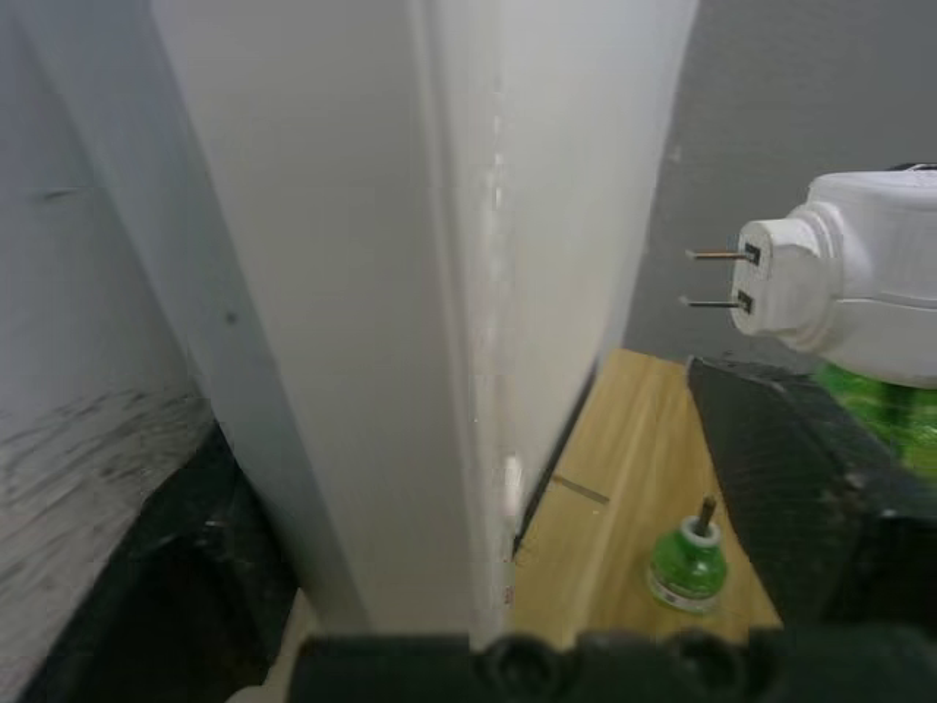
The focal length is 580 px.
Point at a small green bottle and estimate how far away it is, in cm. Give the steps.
Pixel: (684, 564)
Endpoints: (688, 517), (688, 611)
Size in pixels = 611 − 517 = 94 px
Actual size ≈ 5.5 cm
Distance = focal length × actual size ÷ size in pixels = 580 × 5.5 ÷ 94 = 33.9 cm
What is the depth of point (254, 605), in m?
0.068
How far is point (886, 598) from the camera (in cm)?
6.2
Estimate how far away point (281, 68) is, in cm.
5.1
